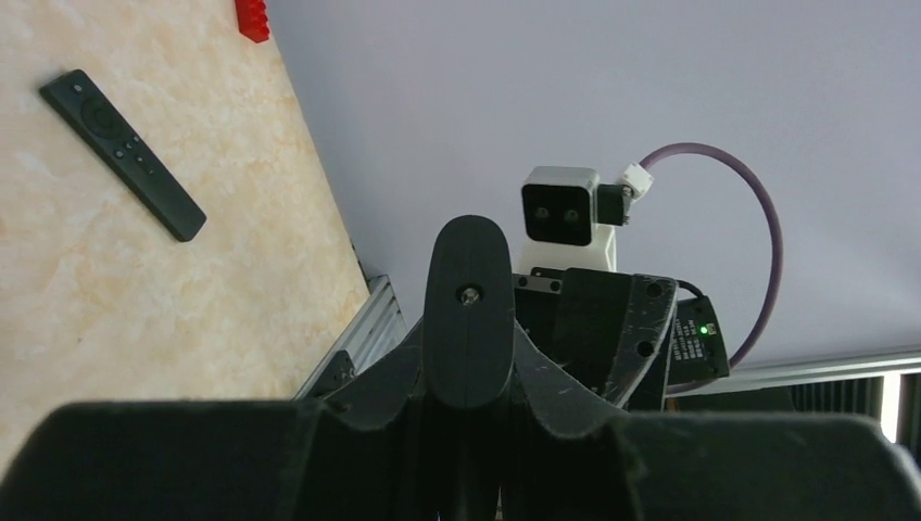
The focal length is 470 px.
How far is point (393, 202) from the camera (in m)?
0.777
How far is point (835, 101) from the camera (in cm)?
61.6
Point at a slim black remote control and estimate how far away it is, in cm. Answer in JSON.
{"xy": [72, 92], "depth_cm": 34.5}
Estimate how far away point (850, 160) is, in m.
0.641
